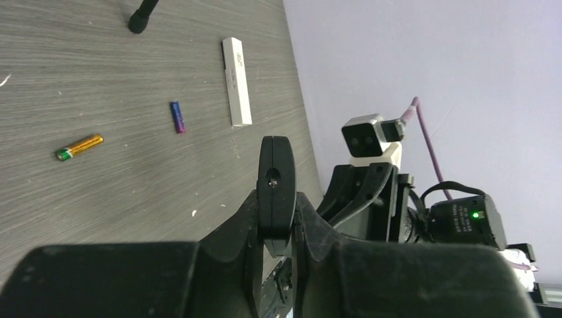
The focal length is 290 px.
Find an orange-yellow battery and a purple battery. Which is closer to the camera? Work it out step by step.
Orange-yellow battery: pixel (71, 150), depth ~ 26.1 cm
Purple battery: pixel (176, 112), depth ~ 38.4 cm
Compare the depths: 26.1 < 38.4
Closer: orange-yellow battery
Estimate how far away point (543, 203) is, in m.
0.697
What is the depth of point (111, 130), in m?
0.308
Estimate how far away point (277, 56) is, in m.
0.706
